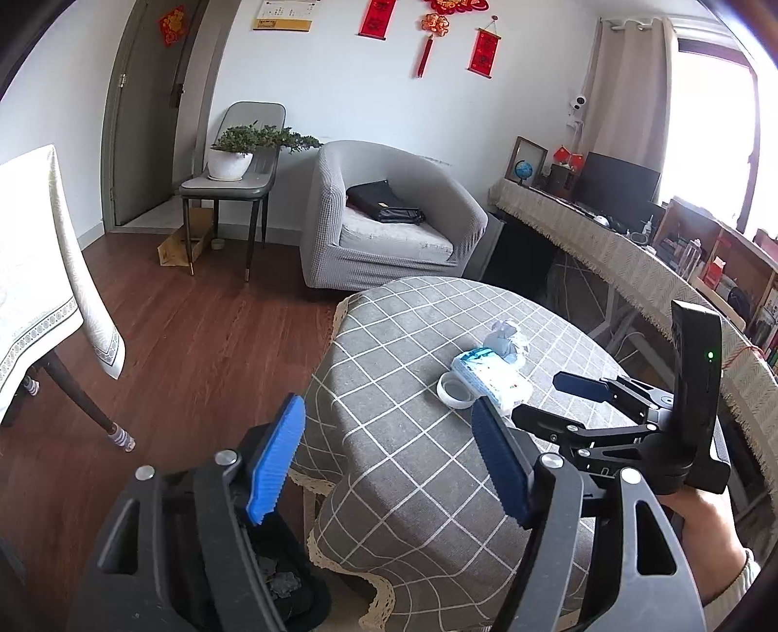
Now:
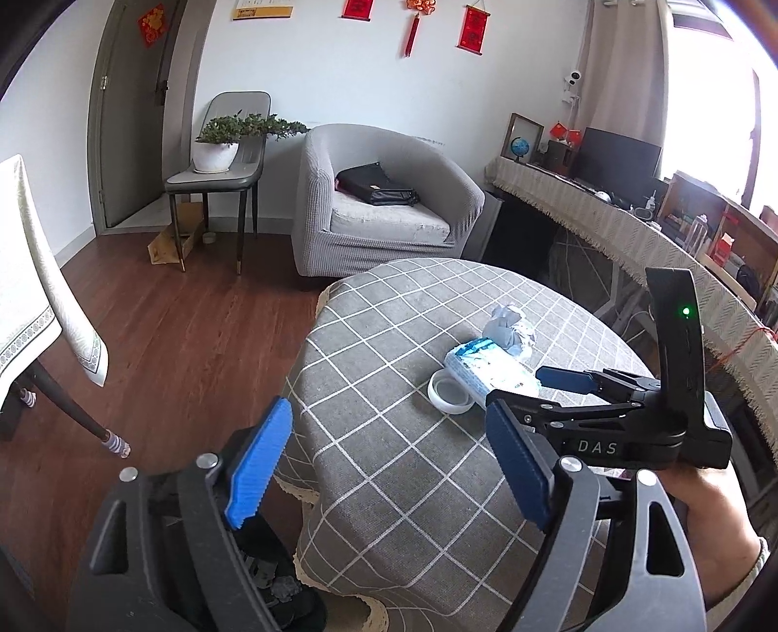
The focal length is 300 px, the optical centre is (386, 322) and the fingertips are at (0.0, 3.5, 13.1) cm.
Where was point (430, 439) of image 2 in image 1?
[439, 428]
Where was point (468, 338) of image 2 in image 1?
[470, 347]
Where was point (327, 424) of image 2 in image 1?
[355, 412]
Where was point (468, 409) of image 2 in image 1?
[471, 405]
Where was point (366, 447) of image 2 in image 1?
[387, 431]
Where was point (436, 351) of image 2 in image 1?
[443, 357]
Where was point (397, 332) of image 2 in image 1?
[411, 340]
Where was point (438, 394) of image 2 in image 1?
[446, 391]
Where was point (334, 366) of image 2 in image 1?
[358, 365]
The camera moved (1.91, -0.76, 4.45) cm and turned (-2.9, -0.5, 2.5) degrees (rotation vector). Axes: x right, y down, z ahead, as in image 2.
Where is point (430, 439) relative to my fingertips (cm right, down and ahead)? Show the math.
In image 1: (439, 428)
Lens distortion: small
Corrected for the turn = (439, 428) rotated by (2.9, 0.5, -2.5) degrees = (445, 409)
Disparity in y = 409 − 439 = -30 px
Pixels from centre = 409 − 322 = 87 px
Depth = (focal length × move down − pixels from centre × move ahead) ÷ disparity = (300 × (-0.76) − 87 × 4.45) ÷ (-30) = (-228 − 387.15) ÷ (-30) = -615.15 ÷ (-30) = 20.5 cm
Right of the camera ≈ 3.2 cm
Down from the camera ≈ 8.5 cm
Offset = (right, down, depth) − fingertips = (3.2, 8.5, 20.5) − (0.0, 3.5, 13.1) = (3.2, 5.0, 7.4) cm
Between the fingers? no
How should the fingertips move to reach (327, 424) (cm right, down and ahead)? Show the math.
In image 1: (355, 412)
Lens distortion: small
Corrected for the turn = (355, 412) rotated by (2.9, 0.5, -2.5) degrees = (362, 397)
Disparity in x = 362 − 327 = 35 px
Pixels from centre = 362 − 386 = -24 px
Depth = (focal length × move right − pixels from centre × move ahead) ÷ disparity = (300 × 1.91 − (-24) × 4.45) ÷ 35 = (573 − (-106.8)) ÷ 35 = 679.8 ÷ 35 = 19.4 cm
Right of the camera ≈ -4.0 cm
Down from the camera ≈ 7.0 cm
Offset = (right, down, depth) − fingertips = (-4.0, 7.0, 19.4) − (0.0, 3.5, 13.1) = (-4.0, 3.5, 6.3) cm
Between the fingers? no
